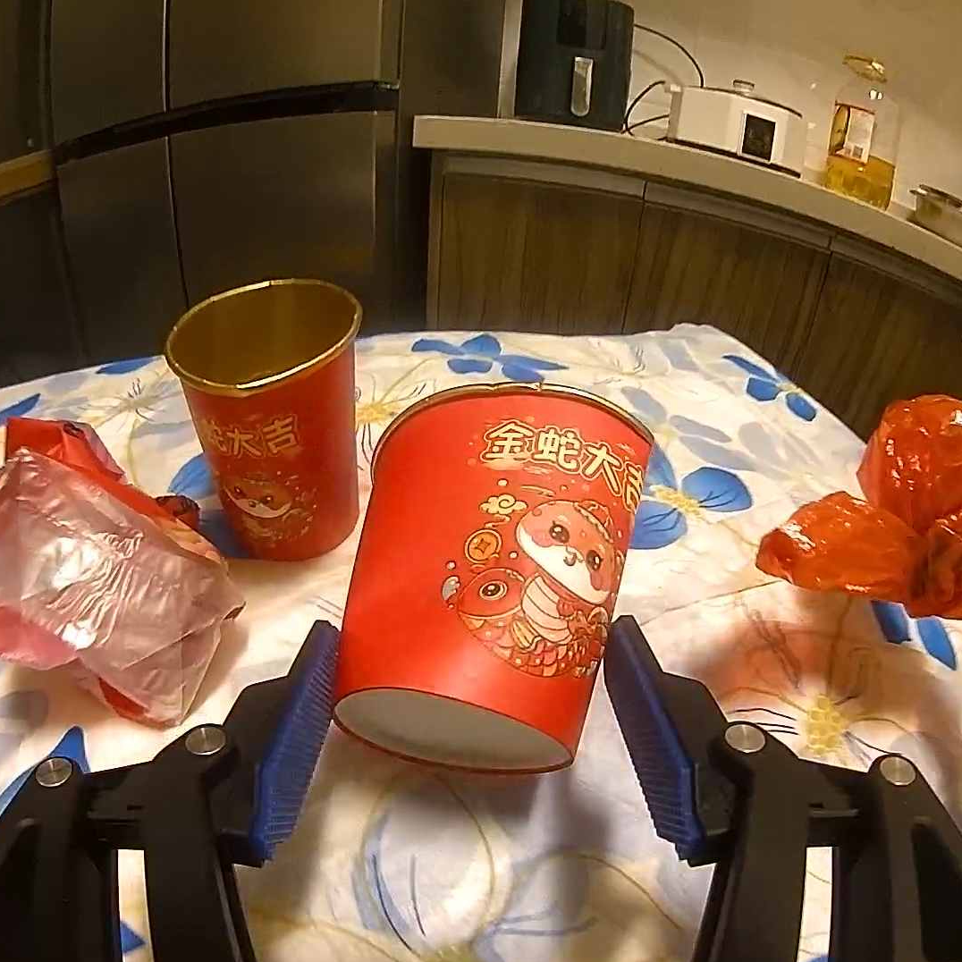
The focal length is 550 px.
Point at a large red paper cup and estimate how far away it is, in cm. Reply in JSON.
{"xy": [504, 500], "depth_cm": 11.4}
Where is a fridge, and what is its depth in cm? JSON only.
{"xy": [241, 72], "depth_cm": 54.6}
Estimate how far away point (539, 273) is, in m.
0.788
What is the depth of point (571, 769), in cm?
14.0
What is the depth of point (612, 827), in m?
0.126
